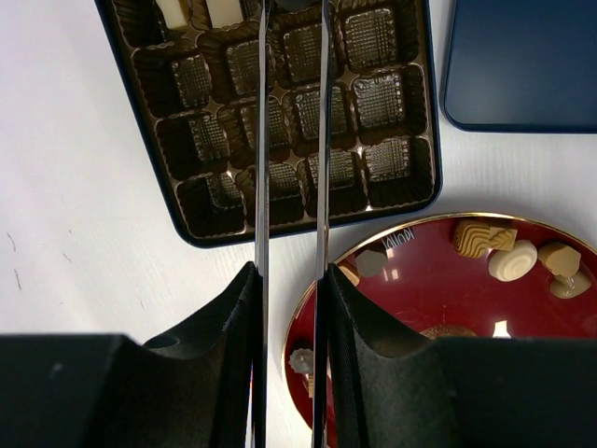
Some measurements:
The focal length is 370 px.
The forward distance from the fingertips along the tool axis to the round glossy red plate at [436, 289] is 0.077 metres.
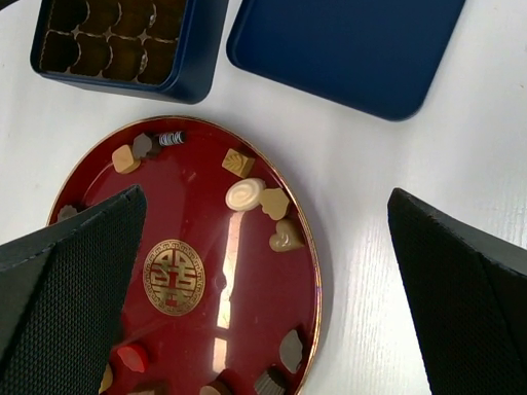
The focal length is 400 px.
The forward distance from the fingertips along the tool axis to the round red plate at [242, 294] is 0.045 metres.
